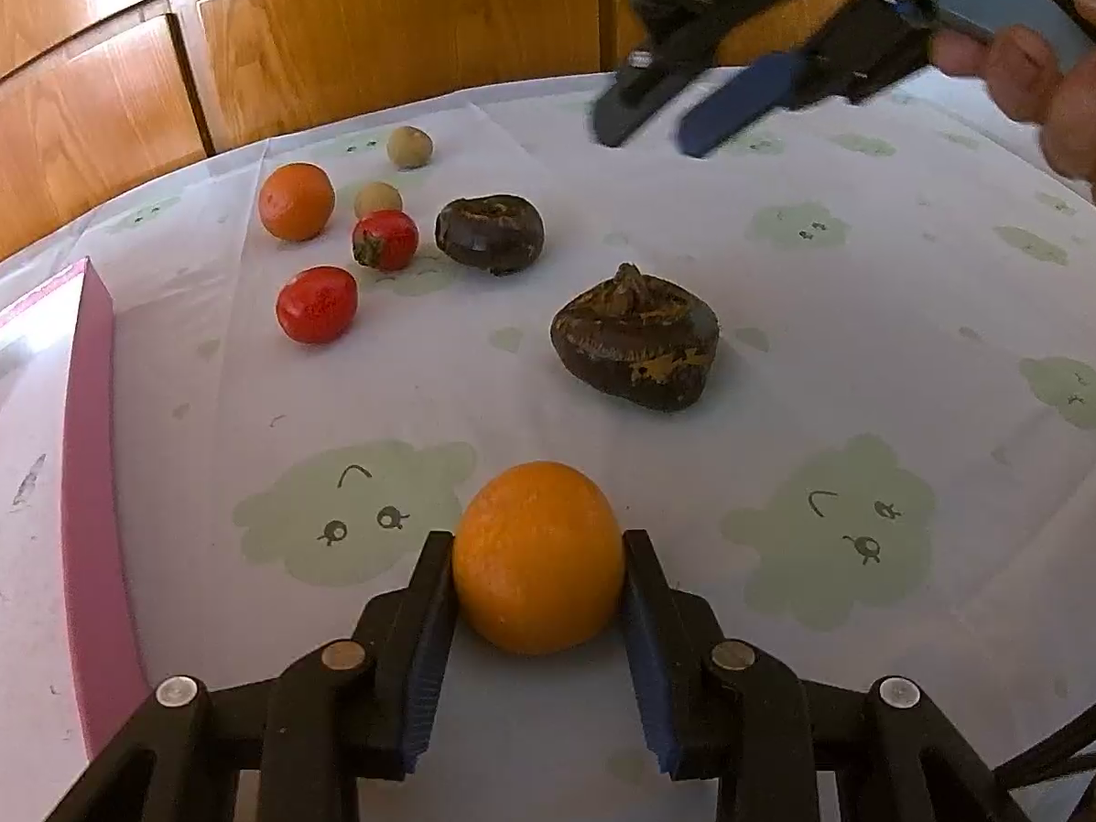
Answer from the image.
Suppose a lens blur is added that grows stronger with distance from the camera. Which of the red tomato located at (319, 302) or the small yellow-green fruit located at (410, 149) would be less blurred?
The red tomato.

Sorting items by how far they are from the camera, farthest first, does the small yellow-green fruit located at (410, 149) come after the large orange located at (537, 541)?
No.

If the aim is to nudge the red tomato located at (319, 302) so it ends up nearer the large orange located at (537, 541), should the gripper contact the red tomato located at (319, 302) on its right or left side from the camera's perspective?
Left.

Measuring how far the large orange located at (537, 541) is from the red tomato located at (319, 302), with the tape's end hooked on the red tomato located at (319, 302), which way does the tape run across the photo: left or right?
Right.

Pulled directly away from the camera, would the large orange located at (537, 541) lead the way ahead of the red tomato located at (319, 302)?
No.

